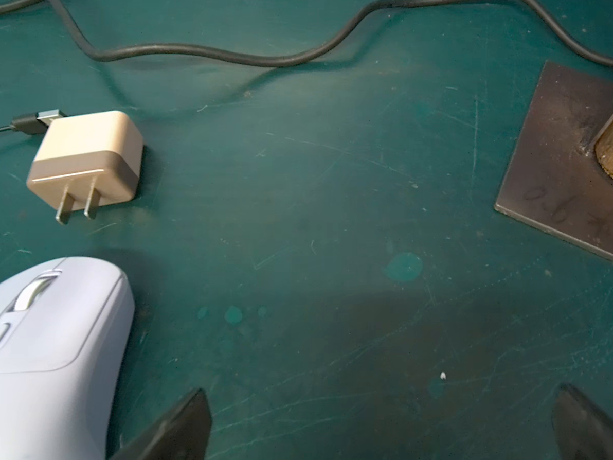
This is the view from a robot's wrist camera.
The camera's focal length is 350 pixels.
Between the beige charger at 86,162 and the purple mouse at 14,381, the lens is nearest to the purple mouse.
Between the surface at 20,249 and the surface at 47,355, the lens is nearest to the surface at 47,355.
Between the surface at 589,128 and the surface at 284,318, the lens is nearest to the surface at 284,318.
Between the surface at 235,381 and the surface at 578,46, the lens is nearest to the surface at 235,381.
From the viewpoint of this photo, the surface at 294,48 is 0.284 m away.
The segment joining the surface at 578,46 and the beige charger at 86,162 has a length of 0.358 m.
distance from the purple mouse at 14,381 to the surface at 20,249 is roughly 0.092 m
